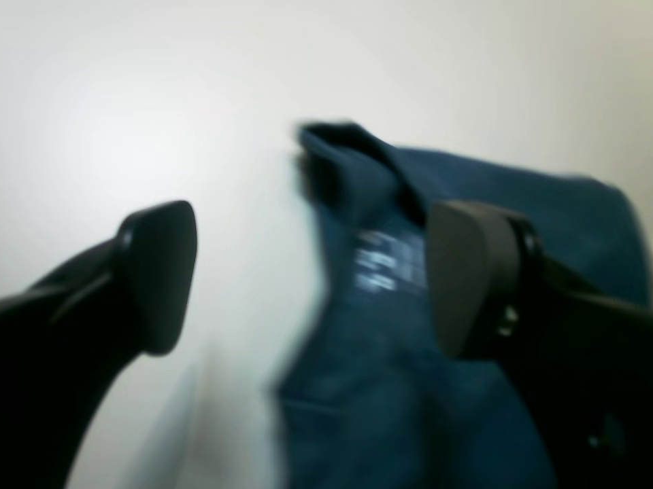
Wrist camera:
Going straight from the surface at 247,299 to the surface at 41,202 covers 100 mm.
In this image, the depth of the T-shirt at 362,380 is roughly 176 mm.
From where the picture was taken, the surface at 247,299 is about 174 mm away.
The range from the camera to the surface at 192,37 is 202 mm.
In this image, the depth of the surface at 240,386 is roughly 163 mm.
Measured from the camera, the surface at 41,202 is 157 mm away.
